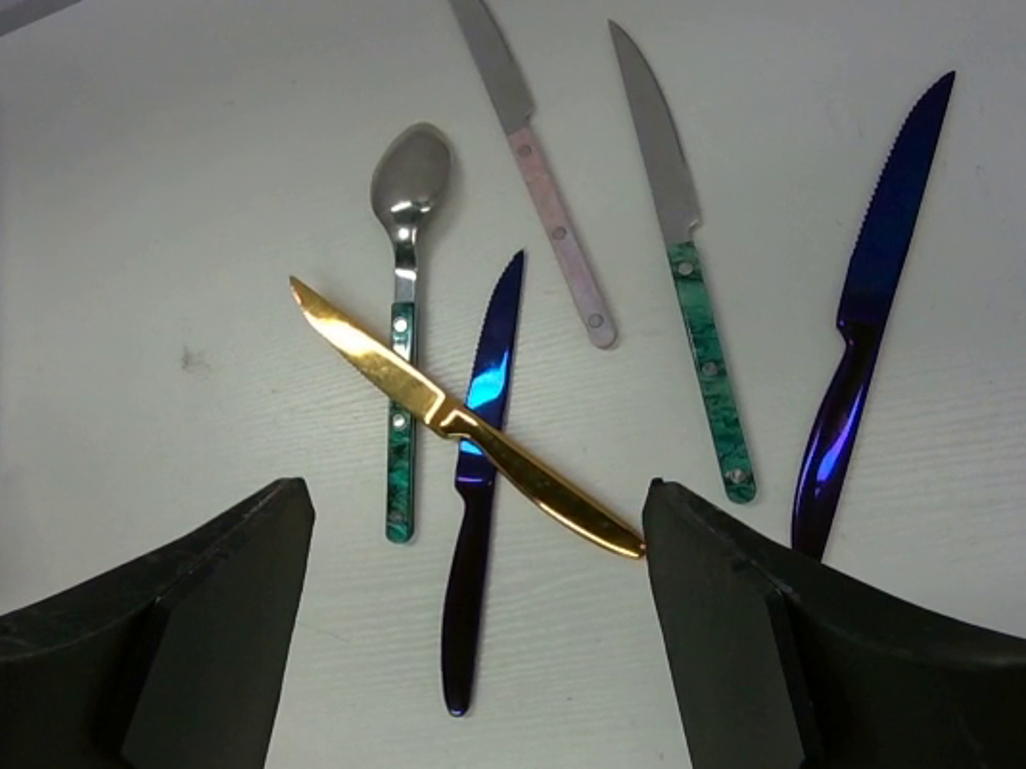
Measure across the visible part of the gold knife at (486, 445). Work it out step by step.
True span ≈ 20.3 cm
Endpoints: (299, 305), (637, 557)
Span in the image = √((637 − 299)² + (557 − 305)²) = 422 px
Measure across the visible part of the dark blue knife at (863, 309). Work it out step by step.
True span ≈ 1.8 cm
Endpoints: (840, 303), (886, 316)
Span in the image = √((886 − 840)² + (316 − 303)²) = 48 px
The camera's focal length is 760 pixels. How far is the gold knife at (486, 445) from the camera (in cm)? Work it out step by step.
Distance = focal length × true span / span in the image = 760 × 20.3 / 422 = 36.6 cm
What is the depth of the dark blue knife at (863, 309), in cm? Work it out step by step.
Distance = focal length × true span / span in the image = 760 × 1.8 / 48 = 28.5 cm
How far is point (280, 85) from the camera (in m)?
0.421
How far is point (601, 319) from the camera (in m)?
0.341
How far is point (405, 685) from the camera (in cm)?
34.9
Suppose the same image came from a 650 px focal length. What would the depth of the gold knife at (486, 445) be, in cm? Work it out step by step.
Distance = focal length × true span / span in the image = 650 × 20.3 / 422 = 31.3 cm
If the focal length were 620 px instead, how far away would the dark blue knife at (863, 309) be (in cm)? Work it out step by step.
Distance = focal length × true span / span in the image = 620 × 1.8 / 48 = 23.2 cm
